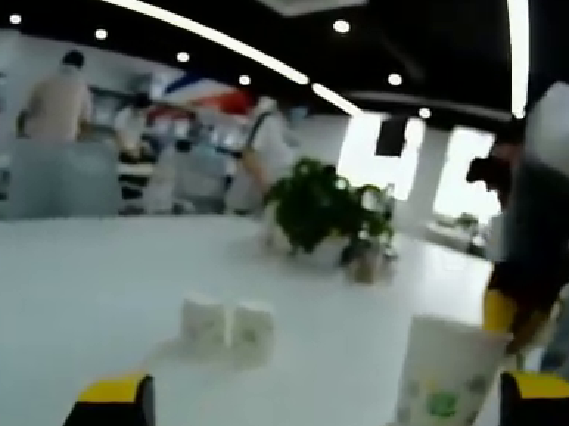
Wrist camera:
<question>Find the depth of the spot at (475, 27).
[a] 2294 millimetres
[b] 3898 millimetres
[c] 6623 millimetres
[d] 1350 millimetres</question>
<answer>a</answer>
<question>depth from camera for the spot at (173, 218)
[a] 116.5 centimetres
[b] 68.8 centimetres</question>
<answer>a</answer>
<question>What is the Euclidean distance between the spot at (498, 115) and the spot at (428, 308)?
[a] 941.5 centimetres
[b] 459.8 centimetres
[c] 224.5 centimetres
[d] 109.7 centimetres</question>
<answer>b</answer>
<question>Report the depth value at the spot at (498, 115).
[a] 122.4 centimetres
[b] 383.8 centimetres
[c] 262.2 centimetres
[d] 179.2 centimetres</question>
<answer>b</answer>
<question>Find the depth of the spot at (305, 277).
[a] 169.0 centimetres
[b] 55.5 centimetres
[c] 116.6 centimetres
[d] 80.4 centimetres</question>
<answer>d</answer>
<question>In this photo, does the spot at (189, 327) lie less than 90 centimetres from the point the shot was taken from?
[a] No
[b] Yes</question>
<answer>b</answer>
